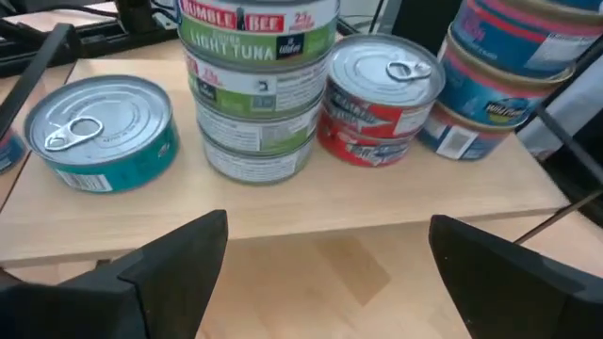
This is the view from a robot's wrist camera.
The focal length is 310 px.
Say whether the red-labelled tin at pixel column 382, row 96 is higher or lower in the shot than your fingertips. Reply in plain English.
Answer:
The red-labelled tin at pixel column 382, row 96 is higher in the shot.
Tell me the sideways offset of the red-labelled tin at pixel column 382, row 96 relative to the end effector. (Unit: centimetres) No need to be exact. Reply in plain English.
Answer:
Roughly 4 centimeters right for the red-labelled tin at pixel column 382, row 96.
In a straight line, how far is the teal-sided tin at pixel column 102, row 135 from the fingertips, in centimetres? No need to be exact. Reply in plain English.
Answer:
The teal-sided tin at pixel column 102, row 135 is 16 centimeters away.
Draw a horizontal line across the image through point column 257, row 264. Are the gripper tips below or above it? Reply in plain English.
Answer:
The gripper tips appear above point column 257, row 264 in the image.
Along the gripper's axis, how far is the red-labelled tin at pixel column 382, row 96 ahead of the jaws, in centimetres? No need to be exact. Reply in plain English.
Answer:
Still 10 centimeters.
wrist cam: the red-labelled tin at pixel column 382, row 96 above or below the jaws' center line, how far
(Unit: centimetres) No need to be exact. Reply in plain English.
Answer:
That's 3 centimeters up, gripper frame.
